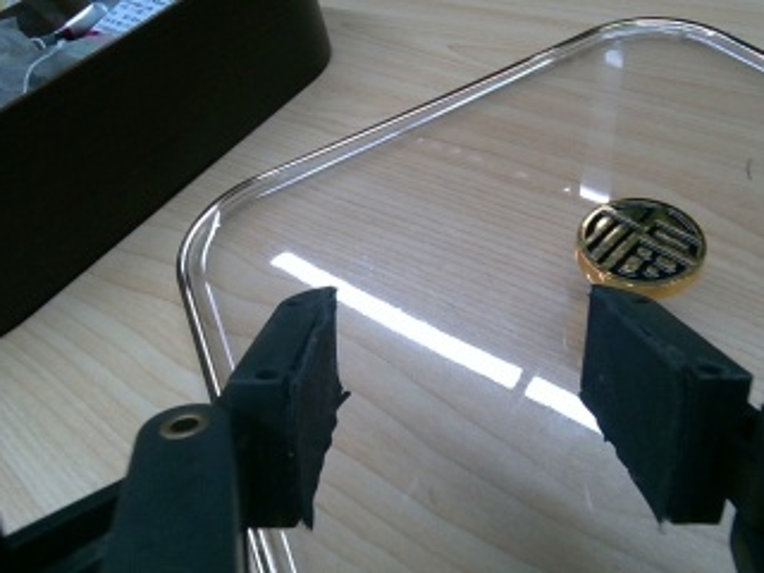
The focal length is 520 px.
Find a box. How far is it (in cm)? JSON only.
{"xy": [37, 187], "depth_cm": 18.2}
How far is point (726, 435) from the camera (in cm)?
7.0
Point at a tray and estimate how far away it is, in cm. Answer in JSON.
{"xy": [423, 216], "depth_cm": 19.9}
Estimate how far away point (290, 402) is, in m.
0.069
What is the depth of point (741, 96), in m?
0.213
